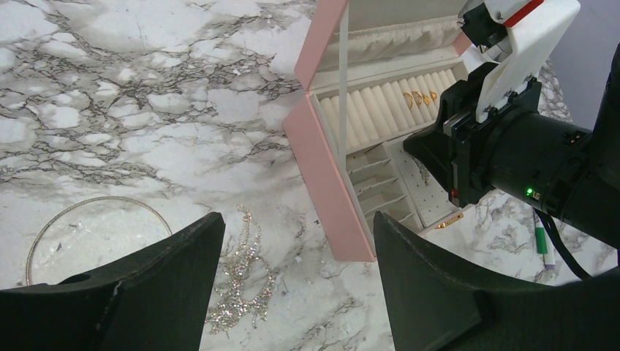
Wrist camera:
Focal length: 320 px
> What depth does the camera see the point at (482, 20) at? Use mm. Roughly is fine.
~172 mm
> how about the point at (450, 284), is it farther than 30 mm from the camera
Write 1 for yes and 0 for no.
1
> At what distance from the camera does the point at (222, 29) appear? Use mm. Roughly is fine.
~367 mm
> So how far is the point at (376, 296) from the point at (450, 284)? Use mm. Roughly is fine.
~327 mm
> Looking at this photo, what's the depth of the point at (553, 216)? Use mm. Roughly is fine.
~195 mm
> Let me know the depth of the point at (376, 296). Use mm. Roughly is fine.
~372 mm
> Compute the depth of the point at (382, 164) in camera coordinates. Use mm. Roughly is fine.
~328 mm
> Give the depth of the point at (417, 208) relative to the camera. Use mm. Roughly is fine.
~321 mm
